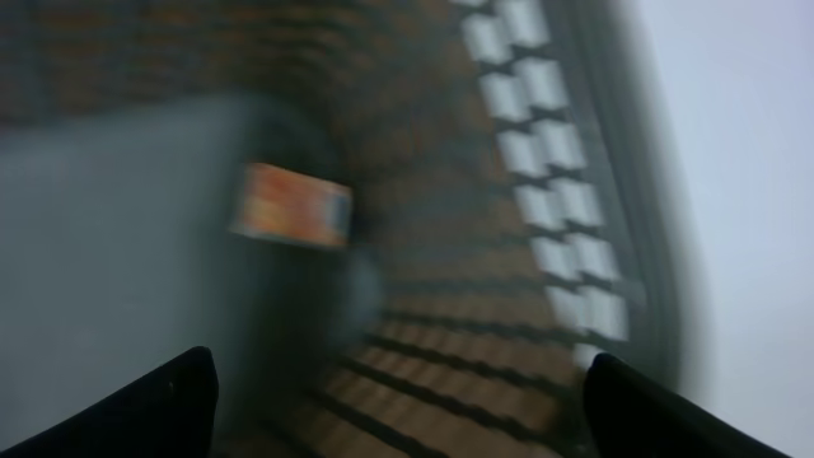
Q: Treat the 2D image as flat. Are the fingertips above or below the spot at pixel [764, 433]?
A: above
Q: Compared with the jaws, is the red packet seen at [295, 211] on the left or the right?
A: left
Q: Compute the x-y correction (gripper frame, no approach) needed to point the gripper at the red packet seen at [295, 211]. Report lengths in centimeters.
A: left 8.7 centimeters, down 5.5 centimeters
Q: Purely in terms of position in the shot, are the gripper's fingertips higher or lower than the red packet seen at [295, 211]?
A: lower
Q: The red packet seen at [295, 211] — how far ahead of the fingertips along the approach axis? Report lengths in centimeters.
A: 22.0 centimeters
